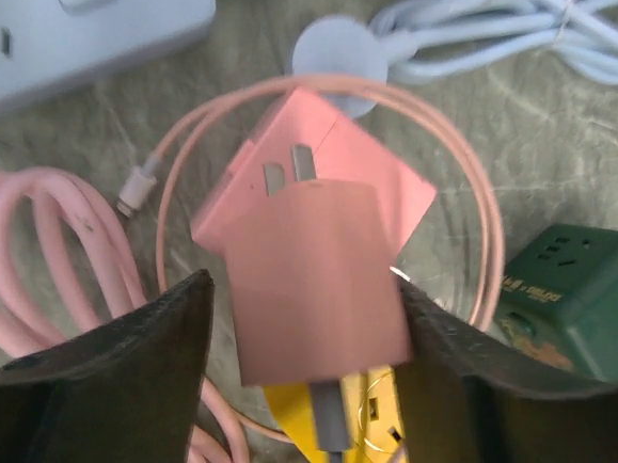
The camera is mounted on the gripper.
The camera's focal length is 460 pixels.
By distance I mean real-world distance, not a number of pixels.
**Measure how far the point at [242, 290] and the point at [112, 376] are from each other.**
3.7 cm

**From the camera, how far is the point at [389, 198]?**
14.8 cm

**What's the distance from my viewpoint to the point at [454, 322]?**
10.0 cm

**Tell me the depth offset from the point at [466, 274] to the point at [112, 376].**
-15.3 cm

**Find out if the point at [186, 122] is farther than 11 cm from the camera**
yes

